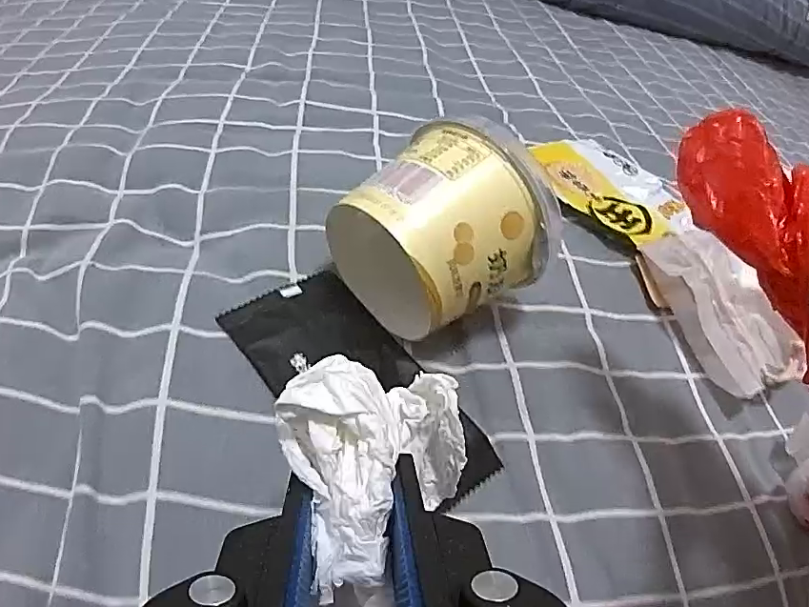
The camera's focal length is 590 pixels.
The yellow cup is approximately 9.4 centimetres in width.
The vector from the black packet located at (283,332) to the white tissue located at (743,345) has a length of 22.4 centimetres.
